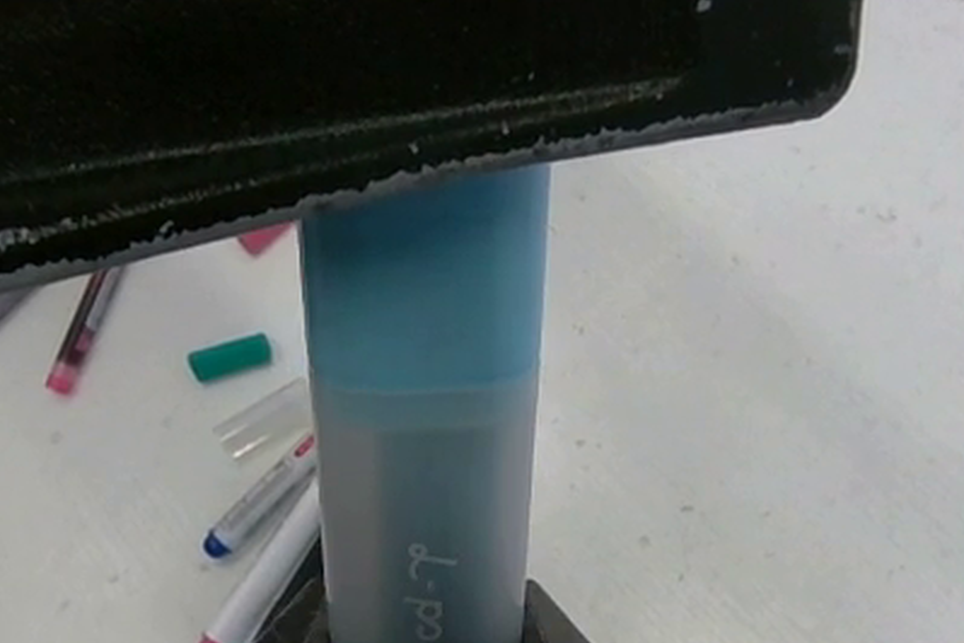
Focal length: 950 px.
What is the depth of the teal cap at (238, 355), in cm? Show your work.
True size ≈ 3.1 cm
Edge pixels: (192, 369), (269, 347)
Apparent size = √((269 − 192)² + (369 − 347)²) = 80 px
Distance = focal length × true size ÷ apparent size = 950 × 3.1 ÷ 80 = 36.8 cm
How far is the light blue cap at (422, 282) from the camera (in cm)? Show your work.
True size ≈ 2.3 cm
Edge pixels: (305, 291), (541, 273)
Apparent size = √((541 − 305)² + (291 − 273)²) = 237 px
Distance = focal length × true size ÷ apparent size = 950 × 2.3 ÷ 237 = 9.2 cm
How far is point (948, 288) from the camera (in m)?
0.34
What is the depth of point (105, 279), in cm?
38.9
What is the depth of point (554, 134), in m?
0.07
